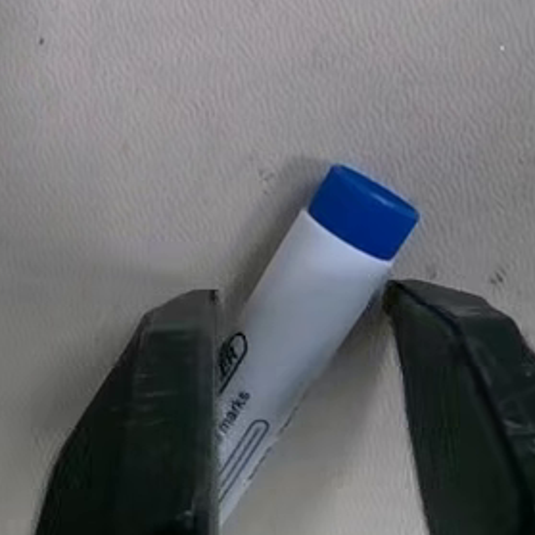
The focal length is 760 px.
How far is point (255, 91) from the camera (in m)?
0.10
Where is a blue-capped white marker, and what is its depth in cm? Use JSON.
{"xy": [309, 300], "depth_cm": 9.4}
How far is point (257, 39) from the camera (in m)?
0.10
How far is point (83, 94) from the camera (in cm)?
10.4
